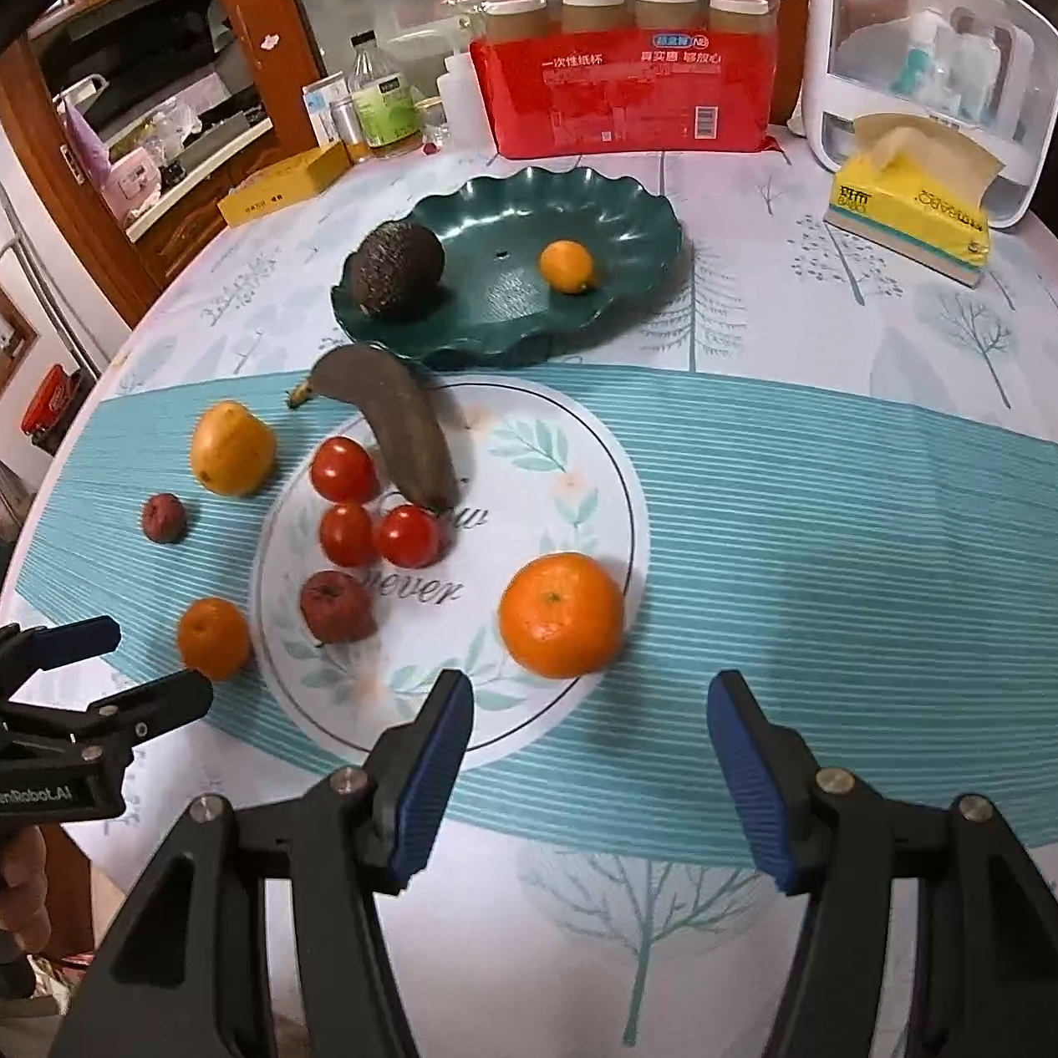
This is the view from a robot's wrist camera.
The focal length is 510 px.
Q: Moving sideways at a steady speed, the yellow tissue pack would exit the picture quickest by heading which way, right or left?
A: right
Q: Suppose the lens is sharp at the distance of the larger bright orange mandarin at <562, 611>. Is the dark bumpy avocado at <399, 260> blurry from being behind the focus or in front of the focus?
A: behind the focus
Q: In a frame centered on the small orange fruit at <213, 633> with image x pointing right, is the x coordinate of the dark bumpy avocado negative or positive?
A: positive
